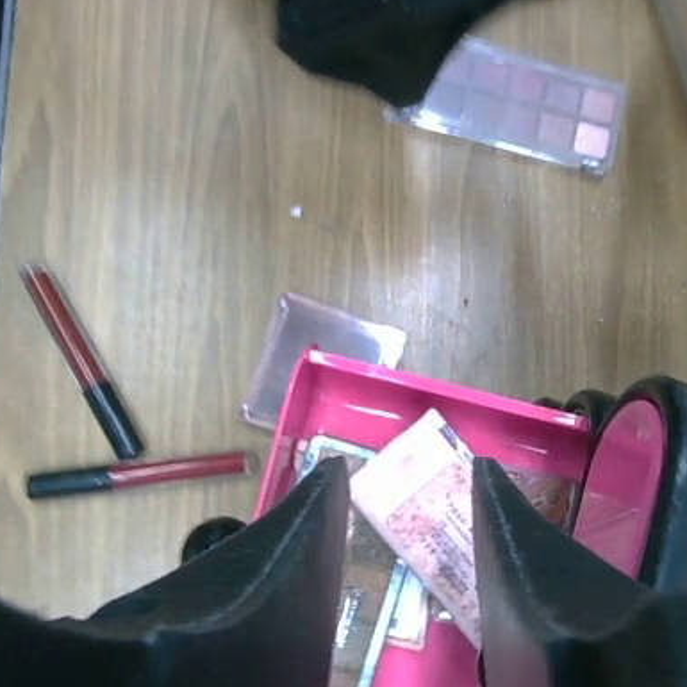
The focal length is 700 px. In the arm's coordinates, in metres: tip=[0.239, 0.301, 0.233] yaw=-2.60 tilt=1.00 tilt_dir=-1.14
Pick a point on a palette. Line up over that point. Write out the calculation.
Palette: at (496, 97)
Going straight down, the gripper lands at: (371, 471)
Error right in the image: about 0.075 m
Error up in the image: about 0.202 m
Image right, in the arm's axes = (cos(yaw), sin(yaw)) = (cos(-2.60), sin(-2.60)) = (-0.857, -0.516)
Image up, in the arm's axes = (-sin(yaw), cos(yaw)) = (0.516, -0.857)
Move = error right * image right + error up * image up = 0.075 * (-0.857, -0.516) + 0.202 * (0.516, -0.857) = (0.040, -0.212) m
New position = tip + move = (0.239, 0.301) + (0.040, -0.212) = (0.279, 0.089) m
Length of the move = sqrt(0.040^2 + (-0.212)^2) = 0.216 m
Lined up before the move (within 0.02 m)? 0.216 >= 0.02, so no
